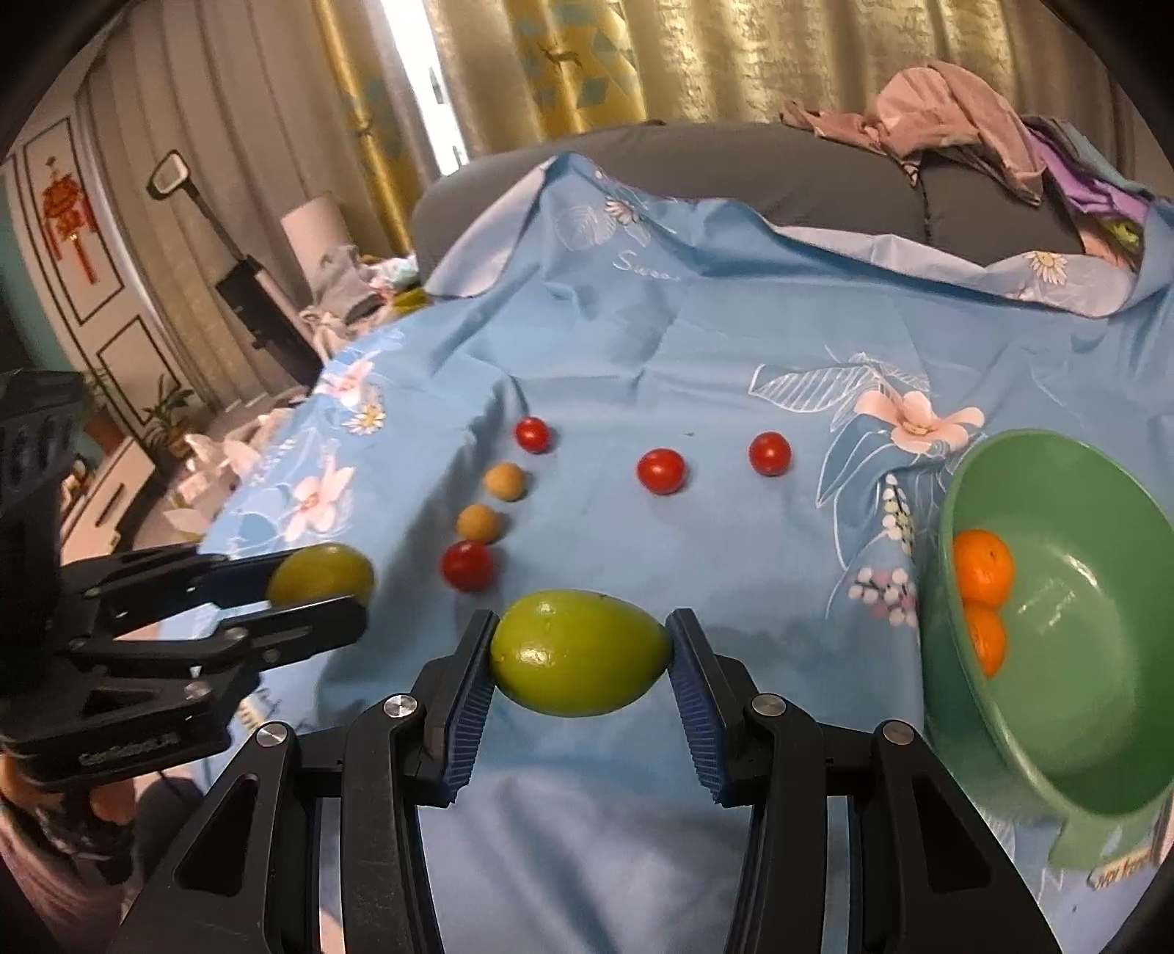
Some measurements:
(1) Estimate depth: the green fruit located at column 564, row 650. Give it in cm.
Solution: 10 cm
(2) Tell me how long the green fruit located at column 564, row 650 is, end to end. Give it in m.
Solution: 0.04 m
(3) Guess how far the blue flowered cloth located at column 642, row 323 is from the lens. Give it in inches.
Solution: 15 in
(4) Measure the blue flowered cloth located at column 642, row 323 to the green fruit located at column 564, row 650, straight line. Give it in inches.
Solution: 14 in
